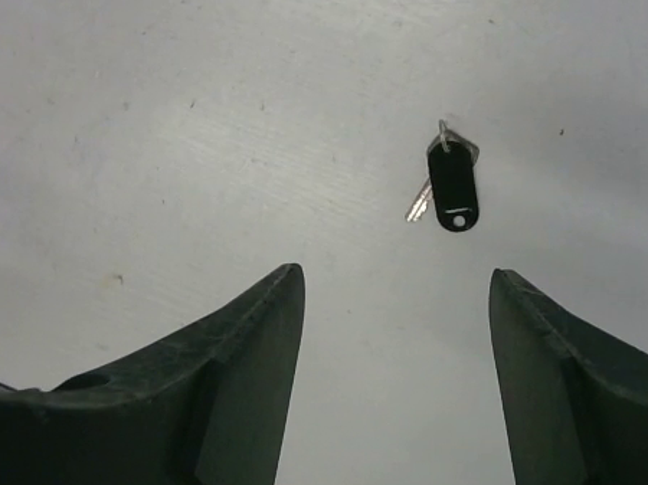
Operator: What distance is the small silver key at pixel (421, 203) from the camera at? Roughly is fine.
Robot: around 300 mm
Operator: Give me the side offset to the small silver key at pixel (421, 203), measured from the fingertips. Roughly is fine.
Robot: right by 10 mm
